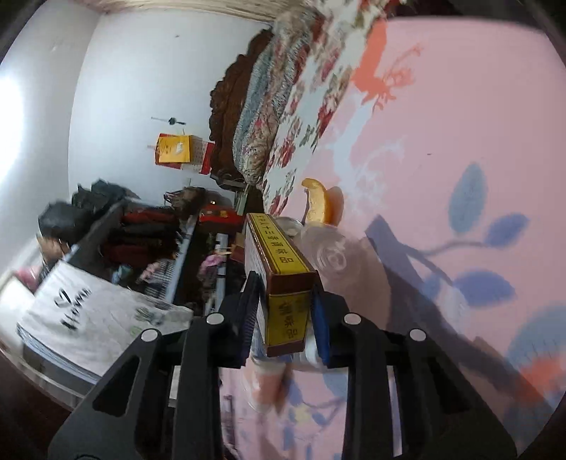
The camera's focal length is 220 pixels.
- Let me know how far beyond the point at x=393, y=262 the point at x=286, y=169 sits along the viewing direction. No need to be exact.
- Approx. 70 centimeters
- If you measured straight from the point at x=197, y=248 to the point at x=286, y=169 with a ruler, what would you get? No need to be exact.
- Approx. 162 centimeters
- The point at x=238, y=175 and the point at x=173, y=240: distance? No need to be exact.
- Approx. 99 centimeters
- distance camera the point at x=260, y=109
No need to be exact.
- Approx. 158 centimeters
